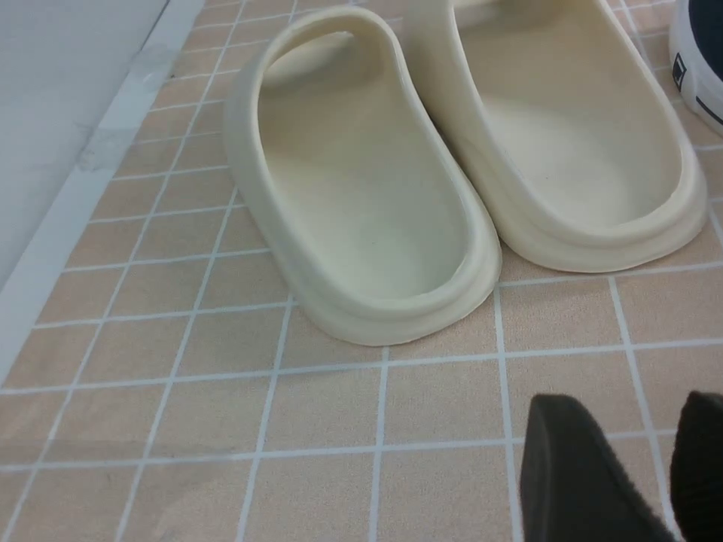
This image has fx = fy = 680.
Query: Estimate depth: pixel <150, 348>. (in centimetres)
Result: 35.1 centimetres.
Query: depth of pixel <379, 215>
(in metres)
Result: 0.365 metres.
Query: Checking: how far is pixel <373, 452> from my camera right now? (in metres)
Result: 0.278 metres.
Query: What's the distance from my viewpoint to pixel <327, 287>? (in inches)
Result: 12.1 inches.
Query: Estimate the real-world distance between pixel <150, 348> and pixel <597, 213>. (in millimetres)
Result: 234 millimetres.
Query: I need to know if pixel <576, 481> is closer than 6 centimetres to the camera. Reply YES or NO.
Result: NO.
